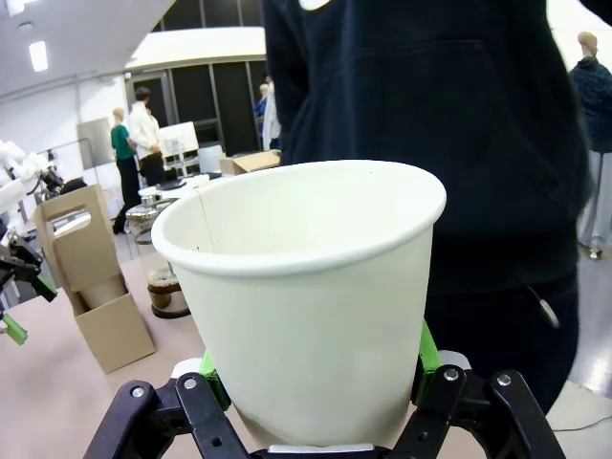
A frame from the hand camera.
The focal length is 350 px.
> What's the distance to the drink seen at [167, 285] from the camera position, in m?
0.49
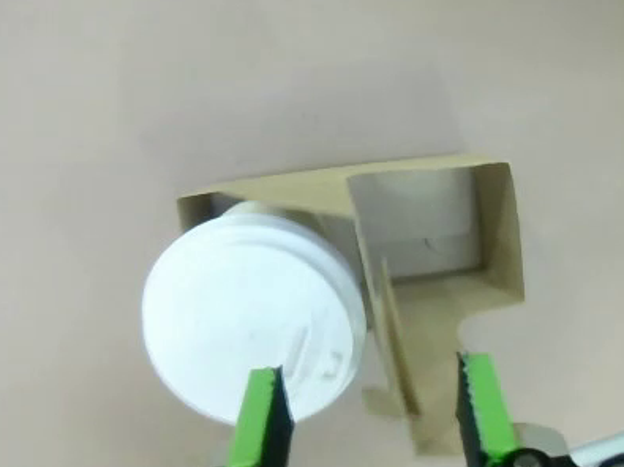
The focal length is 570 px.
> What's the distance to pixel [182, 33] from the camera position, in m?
0.37
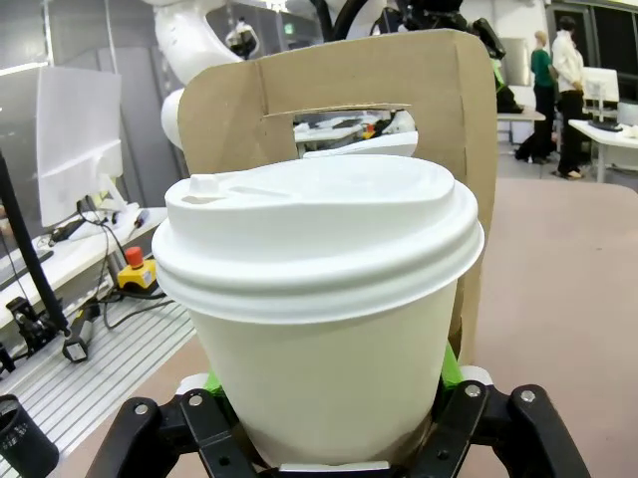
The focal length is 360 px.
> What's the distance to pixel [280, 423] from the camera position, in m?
0.09
